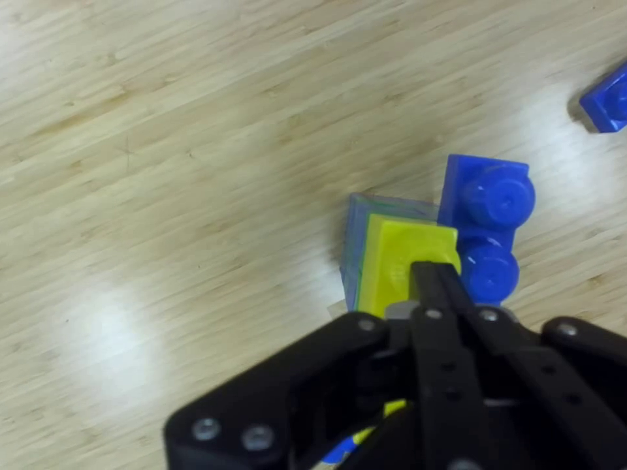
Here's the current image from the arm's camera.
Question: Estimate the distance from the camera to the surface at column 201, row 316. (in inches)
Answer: 14.7 in

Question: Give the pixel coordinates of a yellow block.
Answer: column 385, row 255

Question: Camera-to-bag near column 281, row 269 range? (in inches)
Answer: no bag visible

